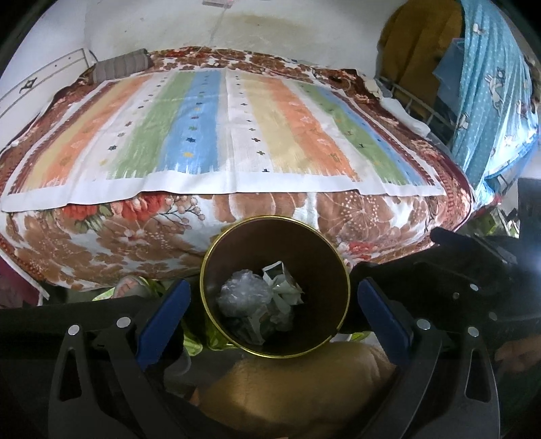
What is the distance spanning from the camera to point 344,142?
0.552 meters

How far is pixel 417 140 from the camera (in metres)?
0.749

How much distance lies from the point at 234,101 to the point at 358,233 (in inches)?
20.97

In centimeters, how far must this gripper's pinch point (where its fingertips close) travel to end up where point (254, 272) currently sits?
36.0

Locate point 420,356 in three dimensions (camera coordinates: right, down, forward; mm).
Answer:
(50, 46, 46)

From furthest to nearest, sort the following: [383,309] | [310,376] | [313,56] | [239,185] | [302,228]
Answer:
[313,56]
[302,228]
[239,185]
[310,376]
[383,309]

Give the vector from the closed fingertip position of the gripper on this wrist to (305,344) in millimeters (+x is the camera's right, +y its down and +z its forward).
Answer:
(51, 159, 160)

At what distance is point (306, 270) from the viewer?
456 millimetres

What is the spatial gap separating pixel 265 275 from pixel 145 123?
490 millimetres

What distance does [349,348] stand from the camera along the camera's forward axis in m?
0.298

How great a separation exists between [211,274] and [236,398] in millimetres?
210

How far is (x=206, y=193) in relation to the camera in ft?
1.061

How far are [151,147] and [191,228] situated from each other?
195 millimetres

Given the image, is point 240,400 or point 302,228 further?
point 302,228

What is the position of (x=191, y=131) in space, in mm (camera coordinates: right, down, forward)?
(-186, -208, 411)

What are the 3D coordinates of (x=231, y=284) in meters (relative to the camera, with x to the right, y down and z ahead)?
(-0.089, 0.128, 0.416)

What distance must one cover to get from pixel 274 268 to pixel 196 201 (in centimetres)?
24.8

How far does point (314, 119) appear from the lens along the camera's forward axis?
60.8 centimetres

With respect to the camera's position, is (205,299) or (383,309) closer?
(383,309)

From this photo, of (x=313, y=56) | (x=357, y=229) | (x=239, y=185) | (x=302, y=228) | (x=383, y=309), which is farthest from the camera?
(x=313, y=56)

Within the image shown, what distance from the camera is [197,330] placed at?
620 mm

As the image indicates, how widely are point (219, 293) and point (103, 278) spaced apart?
39.2 centimetres

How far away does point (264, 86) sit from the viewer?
0.728 metres

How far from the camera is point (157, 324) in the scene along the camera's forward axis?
0.226 feet

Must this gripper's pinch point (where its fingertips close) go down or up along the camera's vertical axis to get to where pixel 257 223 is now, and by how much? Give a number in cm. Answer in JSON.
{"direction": "up", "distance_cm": 3.4}

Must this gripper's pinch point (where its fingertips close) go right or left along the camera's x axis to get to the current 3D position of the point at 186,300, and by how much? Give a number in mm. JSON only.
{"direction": "left", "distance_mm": 47}

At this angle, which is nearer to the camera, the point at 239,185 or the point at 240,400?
the point at 240,400
